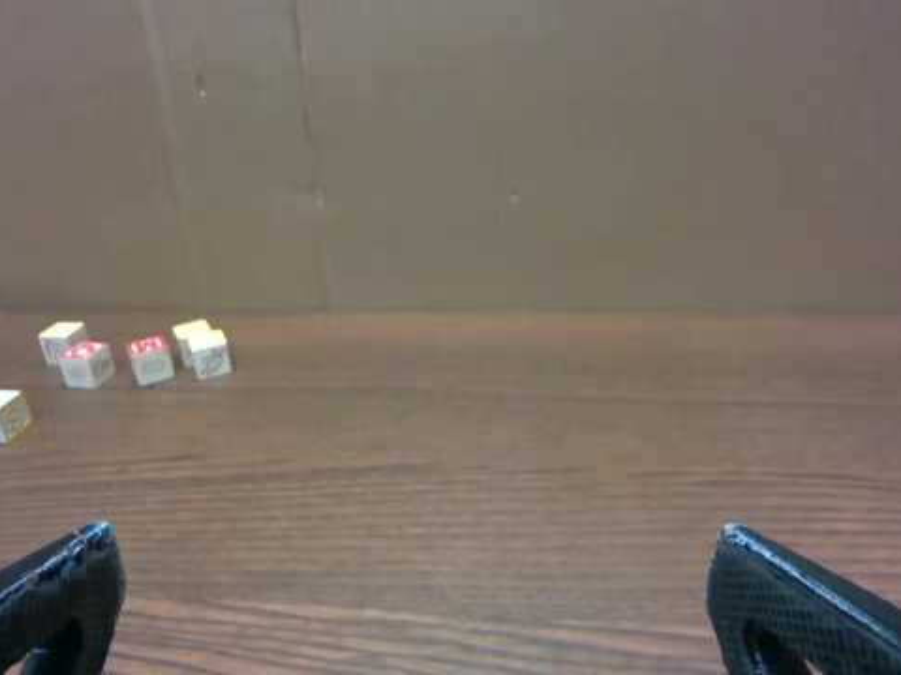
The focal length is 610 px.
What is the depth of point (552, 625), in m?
0.290
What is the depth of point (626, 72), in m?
0.520
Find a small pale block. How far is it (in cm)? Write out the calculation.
Pixel: (151, 362)
Endpoints: (145, 338), (157, 381)
Span in the image = √((157 − 145)² + (381 − 338)²) = 45 px
Actual span ≈ 3.9 cm
Depth = focal length × actual span ÷ span in the image = 610 × 3.9 ÷ 45 = 52.9 cm
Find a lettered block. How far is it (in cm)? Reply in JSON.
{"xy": [211, 345], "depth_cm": 51.7}
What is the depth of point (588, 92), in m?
0.532
